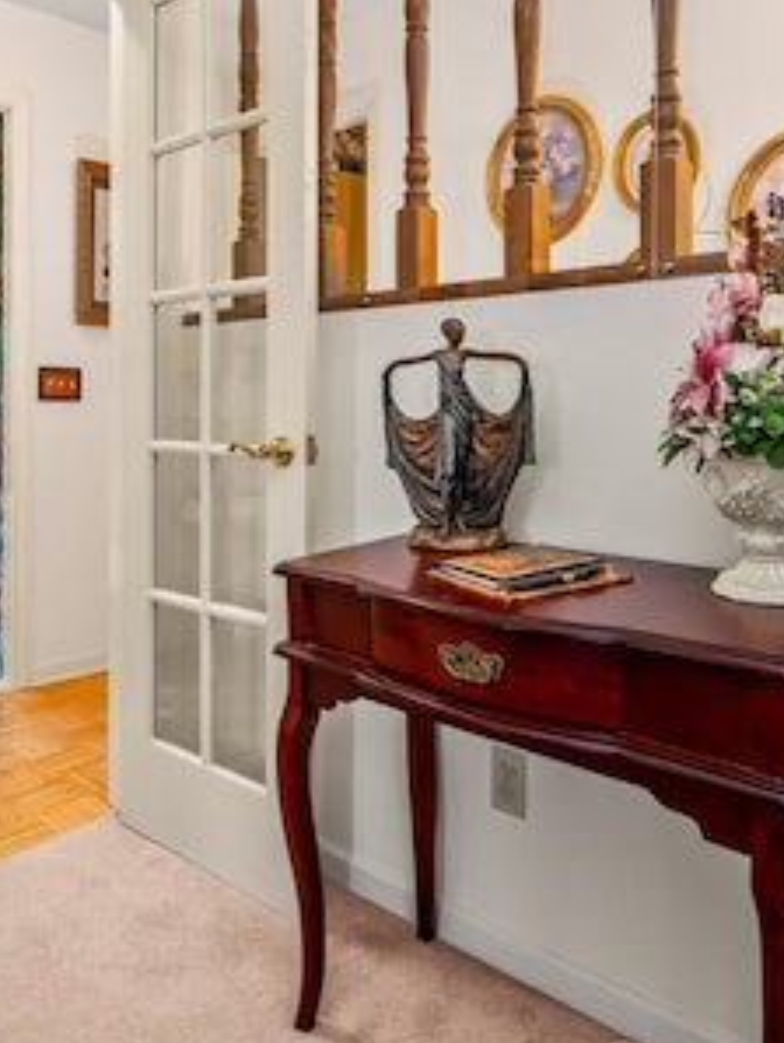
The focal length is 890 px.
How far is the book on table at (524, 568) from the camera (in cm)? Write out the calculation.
Endpoints: (431, 570), (614, 570)
Real span ≈ 26.5 cm
Span in the image = 614 − 431 = 183 px
Distance = focal length × real span / span in the image = 890 × 26.5 / 183 = 128.9 cm
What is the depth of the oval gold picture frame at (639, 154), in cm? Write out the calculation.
Endpoints: (638, 114), (637, 213)
Real span ≈ 31.8 cm
Span in the image = √((638 − 637)² + (213 − 114)²) = 99 px
Distance = focal length × real span / span in the image = 890 × 31.8 / 99 = 285.9 cm
